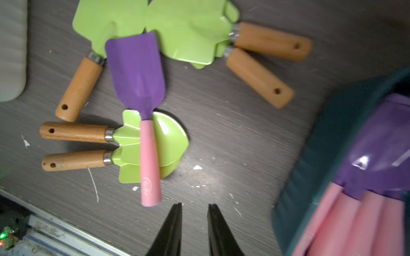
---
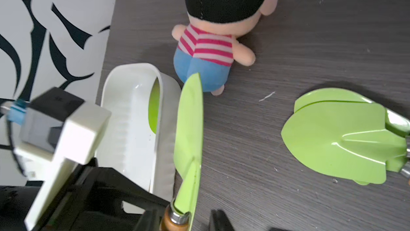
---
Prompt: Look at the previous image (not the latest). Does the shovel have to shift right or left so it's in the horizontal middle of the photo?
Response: right

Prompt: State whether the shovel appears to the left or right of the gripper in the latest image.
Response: right

